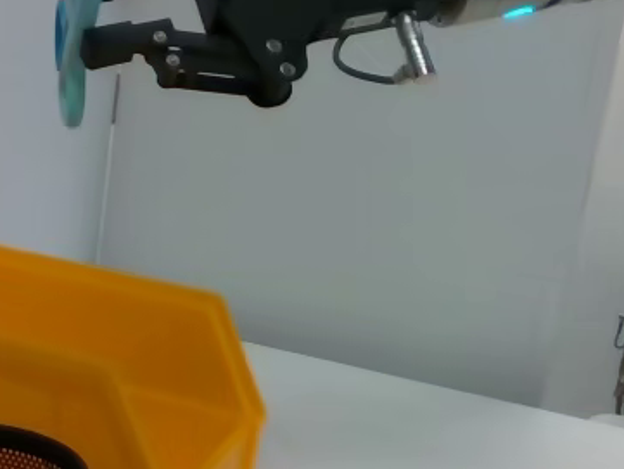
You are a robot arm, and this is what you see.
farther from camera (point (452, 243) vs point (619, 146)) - Point (619, 146)
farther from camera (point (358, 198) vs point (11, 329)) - Point (358, 198)
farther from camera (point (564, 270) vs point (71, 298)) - Point (564, 270)
